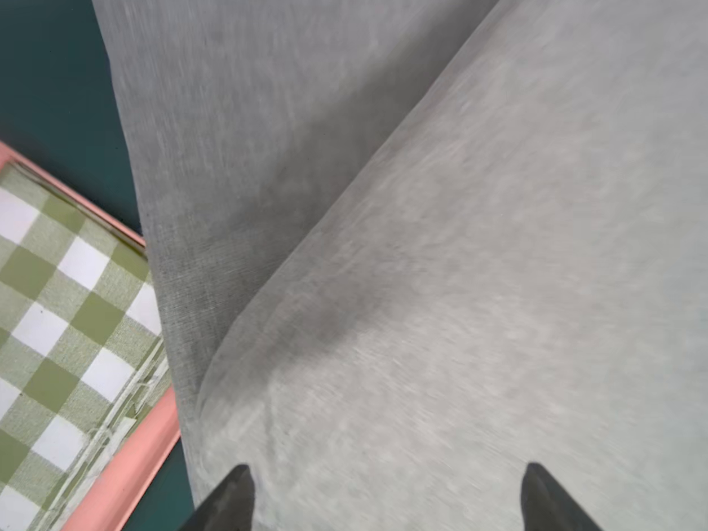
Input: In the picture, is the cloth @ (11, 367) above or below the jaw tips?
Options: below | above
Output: above
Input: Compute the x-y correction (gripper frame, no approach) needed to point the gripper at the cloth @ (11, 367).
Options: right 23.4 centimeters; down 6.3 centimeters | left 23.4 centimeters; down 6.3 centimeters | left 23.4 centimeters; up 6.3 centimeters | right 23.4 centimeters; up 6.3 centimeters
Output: left 23.4 centimeters; down 6.3 centimeters
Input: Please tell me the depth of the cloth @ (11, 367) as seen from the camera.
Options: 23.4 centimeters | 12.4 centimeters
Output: 23.4 centimeters
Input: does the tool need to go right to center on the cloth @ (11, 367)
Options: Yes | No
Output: No
